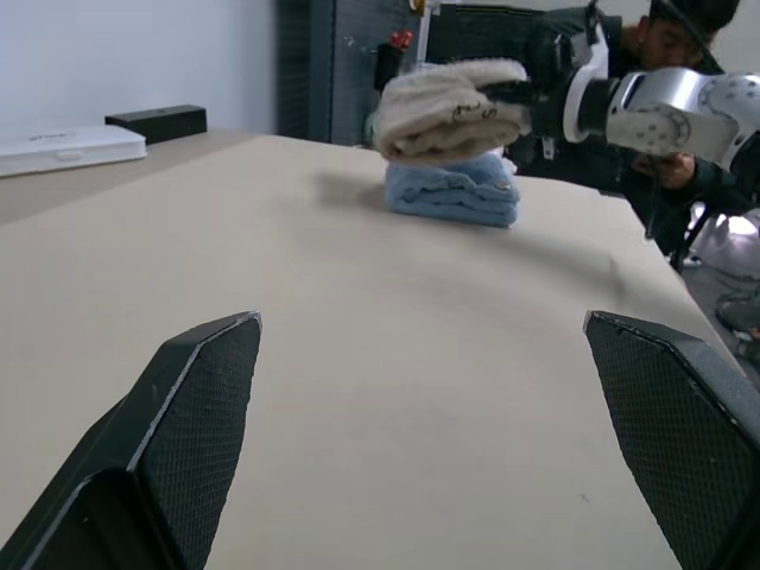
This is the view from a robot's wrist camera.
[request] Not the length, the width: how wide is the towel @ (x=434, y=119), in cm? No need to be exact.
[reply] 9
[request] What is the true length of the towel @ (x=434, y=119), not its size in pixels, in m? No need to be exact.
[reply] 0.13
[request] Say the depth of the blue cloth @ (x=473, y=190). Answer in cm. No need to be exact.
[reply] 51
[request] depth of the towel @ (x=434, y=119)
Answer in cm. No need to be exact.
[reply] 46
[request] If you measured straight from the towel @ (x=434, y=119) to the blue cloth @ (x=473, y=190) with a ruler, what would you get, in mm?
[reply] 94
